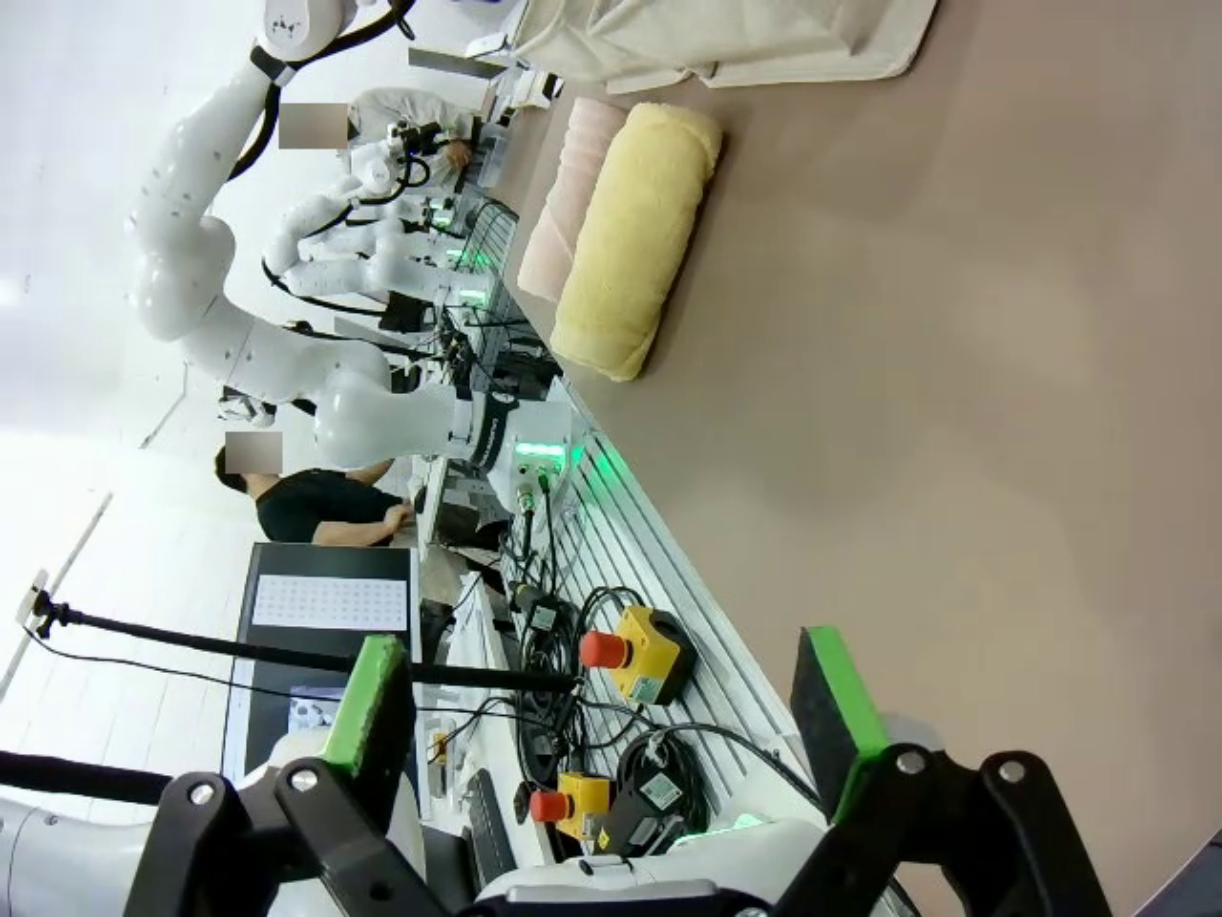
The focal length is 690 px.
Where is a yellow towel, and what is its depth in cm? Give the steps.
Location: (640, 237)
Edge pixels: (585, 221), (684, 256)
Apparent size = √((684 − 585)² + (256 − 221)²) = 105 px
Actual size ≈ 8.1 cm
Distance from the camera = focal length × actual size ÷ apparent size = 690 × 8.1 ÷ 105 = 53.2 cm
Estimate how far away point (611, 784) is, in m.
0.740
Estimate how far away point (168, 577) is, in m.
3.309
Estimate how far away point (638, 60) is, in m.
0.554
